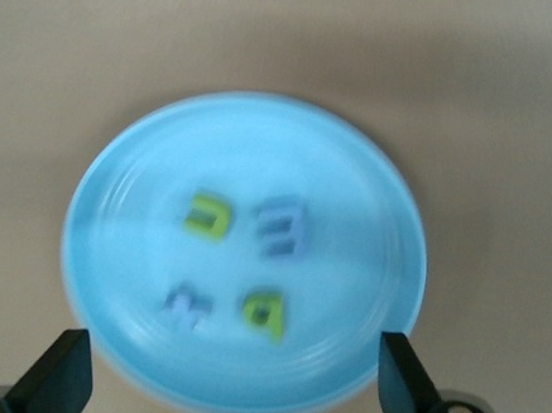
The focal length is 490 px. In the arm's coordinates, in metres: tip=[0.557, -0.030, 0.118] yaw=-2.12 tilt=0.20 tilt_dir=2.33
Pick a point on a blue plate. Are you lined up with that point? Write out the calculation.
Blue plate: pixel (243, 241)
Going straight down, the gripper lands at: (258, 223)
Error right in the image ≈ -0.010 m
Error up in the image ≈ -0.013 m
Image right, in the arm's axes = (cos(yaw), sin(yaw)) = (cos(-2.12), sin(-2.12)) = (-0.522, -0.853)
Image up, in the arm's axes = (-sin(yaw), cos(yaw)) = (0.853, -0.522)
Move = error right * image right + error up * image up = -0.010 * (-0.522, -0.853) + (-0.013) * (0.853, -0.522) = (-0.006, 0.015) m
New position = tip + move = (0.557, -0.030) + (-0.006, 0.015) = (0.551, -0.015) m
Distance to move = sqrt((-0.006)^2 + 0.015^2) = 0.016 m
Lined up (within 0.02 m)? 0.016 < 0.02, so yes
